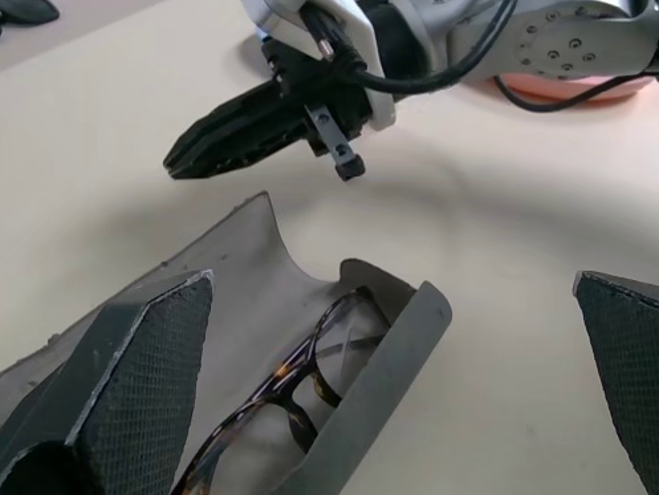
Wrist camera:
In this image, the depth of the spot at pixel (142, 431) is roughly 72mm.
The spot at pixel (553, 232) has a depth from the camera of 305mm.
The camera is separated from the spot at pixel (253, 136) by 258mm.
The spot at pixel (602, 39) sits 236mm from the camera.
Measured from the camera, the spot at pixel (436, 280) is 272mm away.
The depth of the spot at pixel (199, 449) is 201mm.
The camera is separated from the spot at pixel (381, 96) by 246mm.
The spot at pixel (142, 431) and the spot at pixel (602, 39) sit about 256mm from each other.
